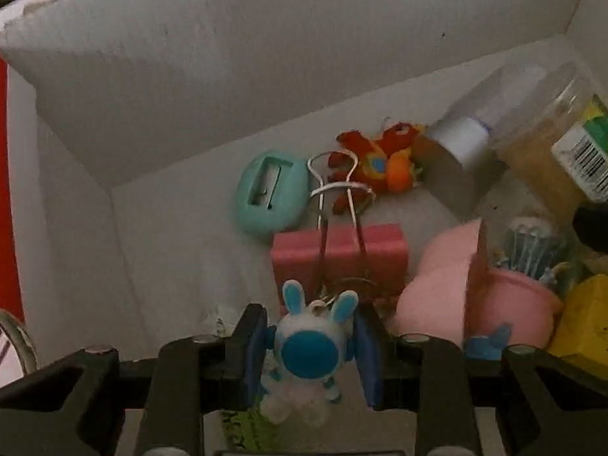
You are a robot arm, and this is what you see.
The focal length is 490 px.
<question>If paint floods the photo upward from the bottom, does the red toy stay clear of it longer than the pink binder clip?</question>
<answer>yes</answer>
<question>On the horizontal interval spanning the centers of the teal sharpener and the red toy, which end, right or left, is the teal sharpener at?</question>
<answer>left</answer>
